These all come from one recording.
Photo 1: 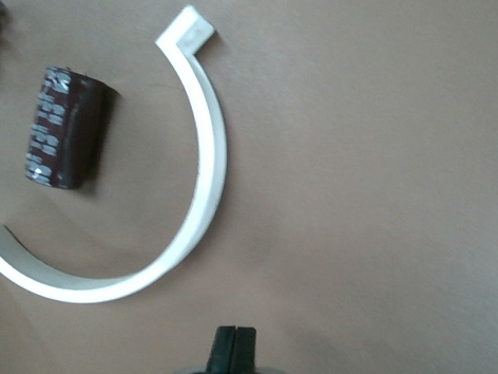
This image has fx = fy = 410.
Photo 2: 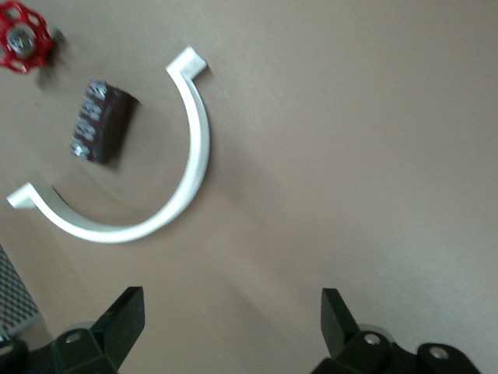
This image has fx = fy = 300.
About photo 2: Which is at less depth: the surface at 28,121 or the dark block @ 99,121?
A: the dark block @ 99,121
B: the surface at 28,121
A
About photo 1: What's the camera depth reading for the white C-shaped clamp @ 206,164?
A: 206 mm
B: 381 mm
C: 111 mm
A
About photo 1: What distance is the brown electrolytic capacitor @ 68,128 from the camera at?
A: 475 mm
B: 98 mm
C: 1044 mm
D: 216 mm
D
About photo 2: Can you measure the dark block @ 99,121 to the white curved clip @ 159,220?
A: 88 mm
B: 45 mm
A
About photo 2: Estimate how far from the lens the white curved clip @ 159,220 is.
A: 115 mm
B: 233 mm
B
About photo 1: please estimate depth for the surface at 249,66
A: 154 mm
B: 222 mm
B
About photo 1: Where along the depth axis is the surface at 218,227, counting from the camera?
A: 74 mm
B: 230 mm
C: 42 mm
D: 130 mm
B
